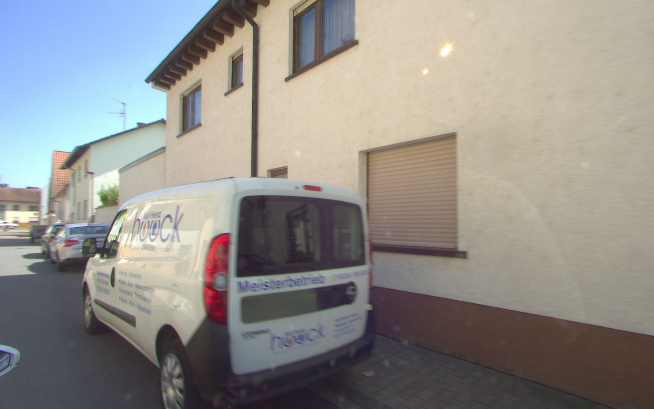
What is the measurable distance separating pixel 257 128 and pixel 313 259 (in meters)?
4.79

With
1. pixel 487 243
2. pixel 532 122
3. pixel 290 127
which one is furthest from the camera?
pixel 290 127

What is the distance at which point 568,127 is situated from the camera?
3242 mm

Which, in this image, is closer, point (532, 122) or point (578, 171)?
point (578, 171)

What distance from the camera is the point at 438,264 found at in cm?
419

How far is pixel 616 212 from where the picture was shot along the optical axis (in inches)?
115

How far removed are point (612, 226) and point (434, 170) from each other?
6.45 feet

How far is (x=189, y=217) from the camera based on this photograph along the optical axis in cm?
271

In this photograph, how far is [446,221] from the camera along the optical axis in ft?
14.2

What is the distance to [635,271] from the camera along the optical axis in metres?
2.83

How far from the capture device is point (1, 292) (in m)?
7.62

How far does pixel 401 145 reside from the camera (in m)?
4.76

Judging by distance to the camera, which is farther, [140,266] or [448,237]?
[448,237]

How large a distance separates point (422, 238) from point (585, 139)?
203cm

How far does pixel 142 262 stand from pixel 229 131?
5.82 meters

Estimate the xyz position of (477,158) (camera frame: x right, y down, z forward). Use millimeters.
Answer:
(1661, -491, 3904)

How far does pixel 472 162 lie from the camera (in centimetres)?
394

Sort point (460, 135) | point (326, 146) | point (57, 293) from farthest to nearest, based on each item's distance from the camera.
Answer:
point (57, 293)
point (326, 146)
point (460, 135)

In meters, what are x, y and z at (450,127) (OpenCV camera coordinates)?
(1.44, -0.87, 4.15)

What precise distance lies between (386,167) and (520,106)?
190 cm

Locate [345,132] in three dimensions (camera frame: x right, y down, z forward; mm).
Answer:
(286, -1047, 5458)

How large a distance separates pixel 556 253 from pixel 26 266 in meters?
15.4
